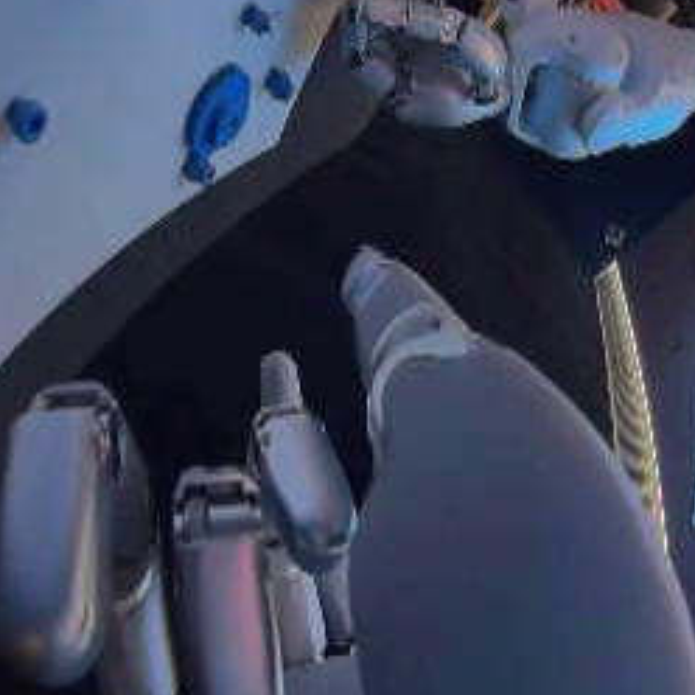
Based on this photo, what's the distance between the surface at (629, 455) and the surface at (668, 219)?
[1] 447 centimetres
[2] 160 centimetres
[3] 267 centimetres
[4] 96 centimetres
[2]
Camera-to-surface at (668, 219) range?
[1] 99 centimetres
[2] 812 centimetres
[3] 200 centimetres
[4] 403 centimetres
[3]
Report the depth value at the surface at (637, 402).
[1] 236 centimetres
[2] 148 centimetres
[2]
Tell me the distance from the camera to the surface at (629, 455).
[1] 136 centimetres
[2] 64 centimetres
[1]
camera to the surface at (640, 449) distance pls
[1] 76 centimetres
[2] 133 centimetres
[2]
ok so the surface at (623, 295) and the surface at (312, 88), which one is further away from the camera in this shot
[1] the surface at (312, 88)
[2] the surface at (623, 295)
[2]
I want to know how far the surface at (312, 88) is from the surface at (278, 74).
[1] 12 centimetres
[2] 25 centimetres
[1]
